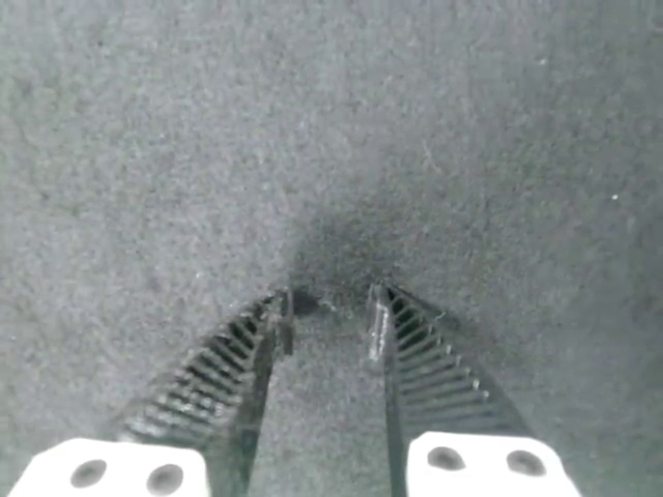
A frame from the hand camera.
viewer distance to the spot at pixel (572, 246):
5.1 inches.
viewer distance to the spot at pixel (468, 409):
3.4 inches.
viewer distance to the spot at pixel (228, 300):
5.6 inches.
viewer distance to the spot at pixel (467, 71):
4.8 inches.
viewer distance to the spot at pixel (537, 223):
5.1 inches.
viewer distance to the spot at pixel (513, 255):
5.2 inches.
direct distance the spot at pixel (537, 223)–the spot at pixel (420, 42):
2.3 inches.
